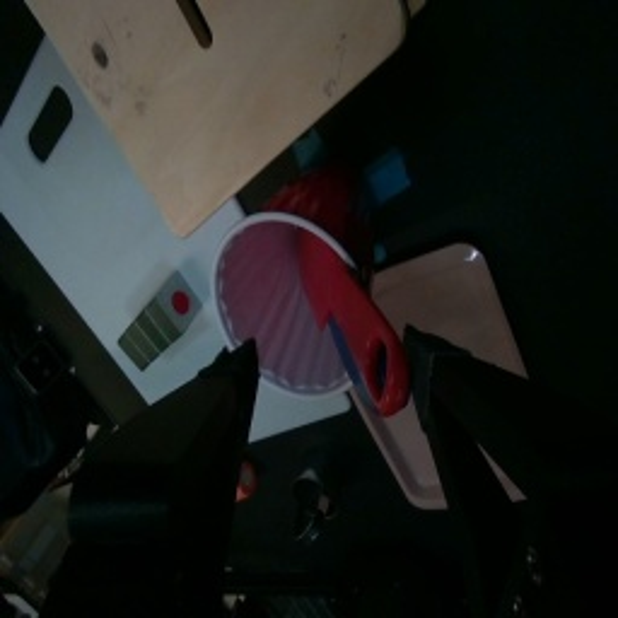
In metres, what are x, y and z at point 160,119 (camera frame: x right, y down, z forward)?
(-0.073, -0.069, 0.183)

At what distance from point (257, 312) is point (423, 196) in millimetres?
132

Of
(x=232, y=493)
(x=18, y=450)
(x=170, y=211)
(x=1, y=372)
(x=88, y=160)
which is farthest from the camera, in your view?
(x=18, y=450)

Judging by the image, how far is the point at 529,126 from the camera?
0.747 feet

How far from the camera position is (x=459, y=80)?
22.8 centimetres

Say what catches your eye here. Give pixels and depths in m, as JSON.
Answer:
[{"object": "red knife", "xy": [329, 290], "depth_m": 0.200}]

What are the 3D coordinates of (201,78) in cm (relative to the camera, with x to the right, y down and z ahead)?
(-4.9, -7.7, 16.7)

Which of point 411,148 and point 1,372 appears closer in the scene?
point 411,148

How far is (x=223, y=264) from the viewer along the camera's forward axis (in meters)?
0.220

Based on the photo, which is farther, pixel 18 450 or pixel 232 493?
pixel 18 450

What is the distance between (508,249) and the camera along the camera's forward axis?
264 millimetres

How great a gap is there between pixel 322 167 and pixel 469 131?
9.6cm

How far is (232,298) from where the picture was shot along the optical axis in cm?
23.8

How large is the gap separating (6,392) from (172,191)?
70.5cm

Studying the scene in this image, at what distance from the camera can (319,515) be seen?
39.7cm

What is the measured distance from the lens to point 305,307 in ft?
0.916

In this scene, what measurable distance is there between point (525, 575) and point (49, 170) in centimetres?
43.5

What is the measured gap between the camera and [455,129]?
24.1cm
